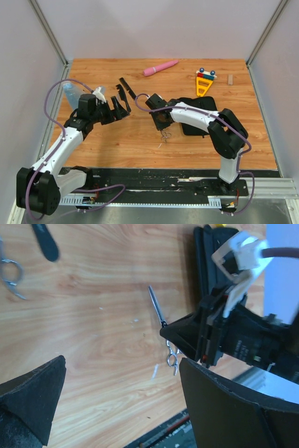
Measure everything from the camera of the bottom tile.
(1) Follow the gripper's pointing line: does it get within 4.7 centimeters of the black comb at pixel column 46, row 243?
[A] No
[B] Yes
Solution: [A]
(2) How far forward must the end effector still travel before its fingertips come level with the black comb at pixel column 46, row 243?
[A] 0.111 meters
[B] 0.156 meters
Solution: [B]
